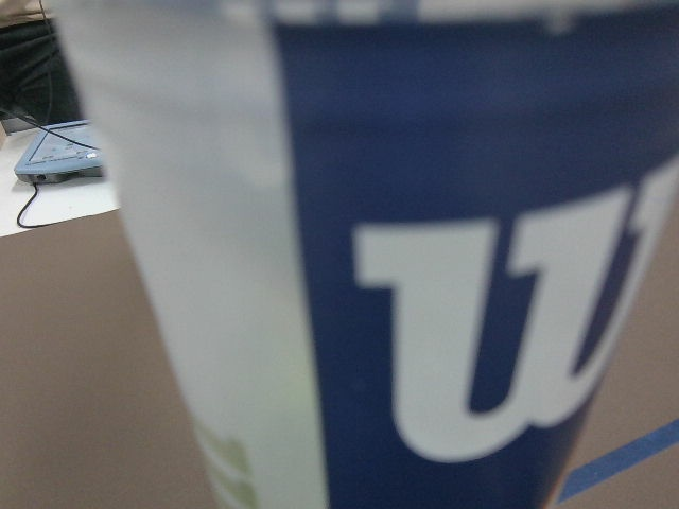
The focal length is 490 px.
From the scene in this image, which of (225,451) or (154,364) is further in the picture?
(154,364)

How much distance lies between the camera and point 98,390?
11.89 inches

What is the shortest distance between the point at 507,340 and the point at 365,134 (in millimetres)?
63

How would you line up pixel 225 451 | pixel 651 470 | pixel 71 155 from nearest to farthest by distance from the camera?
1. pixel 225 451
2. pixel 651 470
3. pixel 71 155

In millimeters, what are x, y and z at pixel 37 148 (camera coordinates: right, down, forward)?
(-526, -188, 856)

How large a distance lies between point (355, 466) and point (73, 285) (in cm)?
35.3

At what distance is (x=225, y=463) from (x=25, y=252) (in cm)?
38.6

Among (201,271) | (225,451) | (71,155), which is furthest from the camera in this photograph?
(71,155)

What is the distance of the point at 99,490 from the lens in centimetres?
24.8

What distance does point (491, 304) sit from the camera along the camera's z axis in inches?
4.49

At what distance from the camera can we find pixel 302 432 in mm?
116

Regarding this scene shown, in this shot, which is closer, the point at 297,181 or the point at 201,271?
the point at 297,181

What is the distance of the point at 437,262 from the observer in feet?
0.332

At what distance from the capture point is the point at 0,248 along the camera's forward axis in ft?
1.469

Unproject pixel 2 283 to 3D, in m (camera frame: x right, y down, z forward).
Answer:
(-0.276, 0.022, 0.402)

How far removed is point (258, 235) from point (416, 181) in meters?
0.035

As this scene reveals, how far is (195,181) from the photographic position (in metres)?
0.114

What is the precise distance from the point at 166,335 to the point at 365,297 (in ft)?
0.744

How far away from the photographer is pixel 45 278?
405 mm

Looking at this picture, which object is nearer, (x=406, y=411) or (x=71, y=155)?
(x=406, y=411)

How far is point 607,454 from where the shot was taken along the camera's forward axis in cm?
24.5

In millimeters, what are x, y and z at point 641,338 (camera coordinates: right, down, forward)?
(189, 51, 307)

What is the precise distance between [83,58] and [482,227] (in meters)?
0.174
